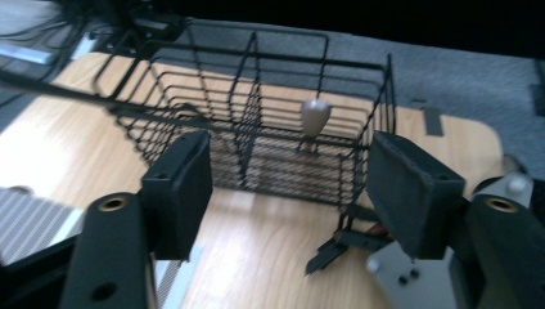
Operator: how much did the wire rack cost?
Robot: can't tell from the photo
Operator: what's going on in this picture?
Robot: a robot gripper is over a light wooden table with a black wire dish rack on it, and there's a striped grey cloth or mat off to the left.
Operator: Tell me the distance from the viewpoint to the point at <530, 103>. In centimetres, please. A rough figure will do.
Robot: 110 centimetres
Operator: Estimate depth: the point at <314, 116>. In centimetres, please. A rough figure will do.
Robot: 23 centimetres
